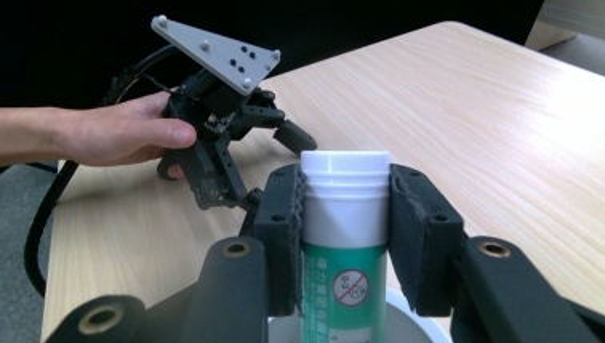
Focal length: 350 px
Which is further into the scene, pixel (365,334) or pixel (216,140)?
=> Pixel (216,140).
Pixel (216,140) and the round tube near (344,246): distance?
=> About 20.3 cm.
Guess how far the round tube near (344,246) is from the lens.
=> About 9.3 cm.
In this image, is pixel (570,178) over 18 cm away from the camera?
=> Yep.
